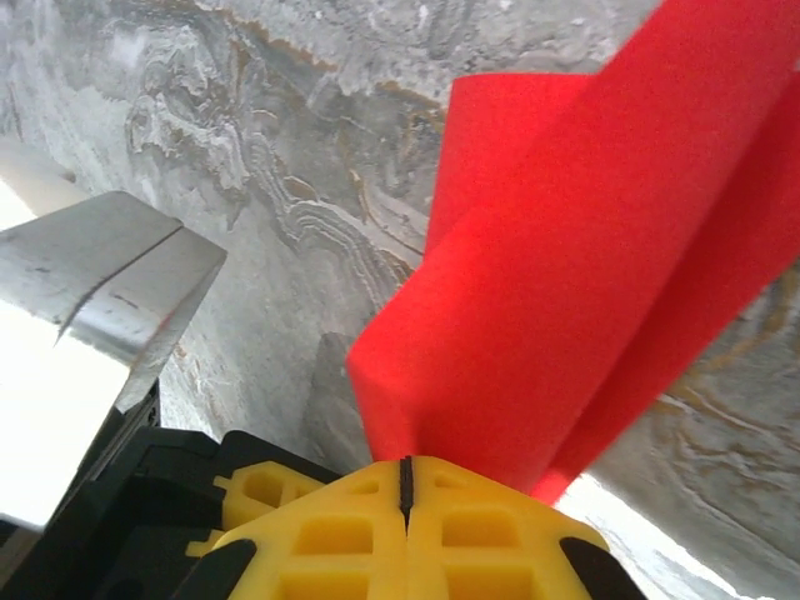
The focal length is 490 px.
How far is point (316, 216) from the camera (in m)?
0.147
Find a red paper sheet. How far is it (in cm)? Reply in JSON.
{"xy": [629, 194], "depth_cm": 8.0}
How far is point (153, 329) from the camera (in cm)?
7.1
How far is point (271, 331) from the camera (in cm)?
16.7
